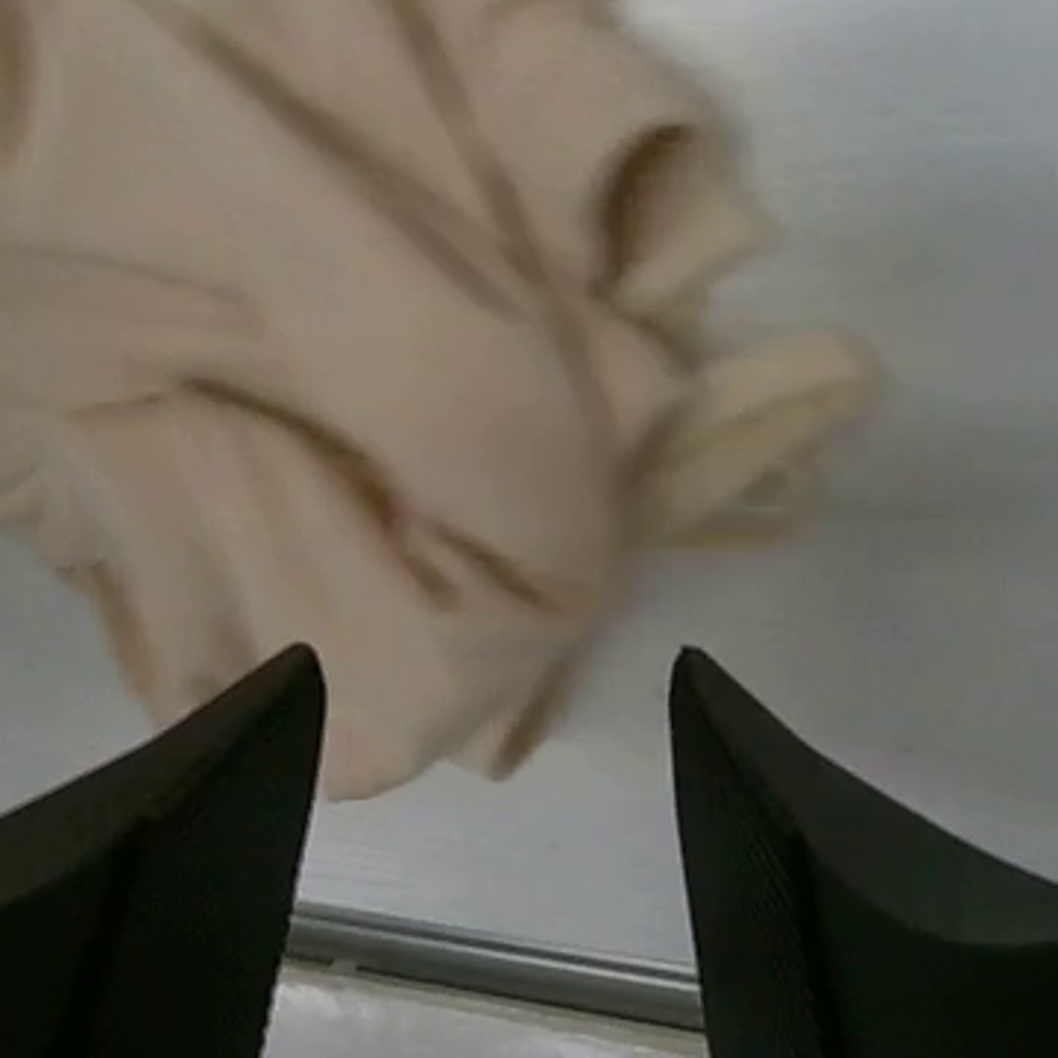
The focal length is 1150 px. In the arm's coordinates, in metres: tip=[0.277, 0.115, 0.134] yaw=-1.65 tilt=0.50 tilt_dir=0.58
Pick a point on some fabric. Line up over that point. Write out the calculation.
Fabric: at (203, 203)
Going straight down, the gripper lands at: (685, 367)
Error right in the image ≈ -0.112 m
Error up in the image ≈ 0.027 m
Image right, in the arm's axes = (cos(yaw), sin(yaw)) = (cos(-1.65), sin(-1.65)) = (-0.079, -0.997)
Image up, in the arm's axes = (-sin(yaw), cos(yaw)) = (0.997, -0.079)
Move = error right × image right + error up × image up = -0.112 × (-0.079, -0.997) + 0.027 × (0.997, -0.079) = (0.036, 0.110) m
Target = tip + move = (0.277, 0.115) + (0.036, 0.110) = (0.313, 0.225) m
Distance to move = √(0.036² + 0.110²) = 0.116 m
Lined up before moving (within 0.02 m)? 0.116 ≥ 0.02, so no
